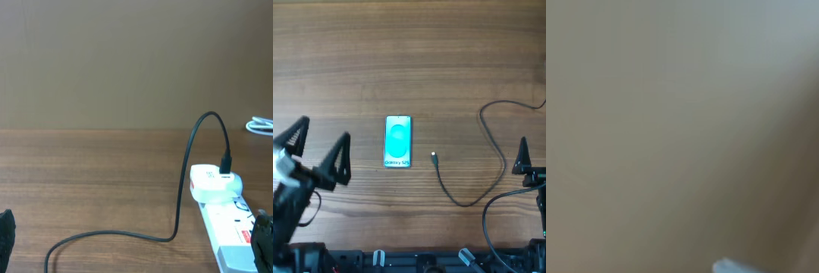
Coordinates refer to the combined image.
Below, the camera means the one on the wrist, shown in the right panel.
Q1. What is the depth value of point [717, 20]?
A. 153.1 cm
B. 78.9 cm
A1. B

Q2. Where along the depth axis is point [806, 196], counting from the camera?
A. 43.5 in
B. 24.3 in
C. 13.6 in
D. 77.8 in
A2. A

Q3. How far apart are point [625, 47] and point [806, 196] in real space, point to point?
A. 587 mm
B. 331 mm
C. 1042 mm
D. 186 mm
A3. A

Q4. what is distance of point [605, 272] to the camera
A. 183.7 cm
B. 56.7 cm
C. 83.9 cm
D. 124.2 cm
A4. C

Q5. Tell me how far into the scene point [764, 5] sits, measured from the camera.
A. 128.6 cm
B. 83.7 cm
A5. B

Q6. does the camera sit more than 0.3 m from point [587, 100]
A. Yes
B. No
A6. A

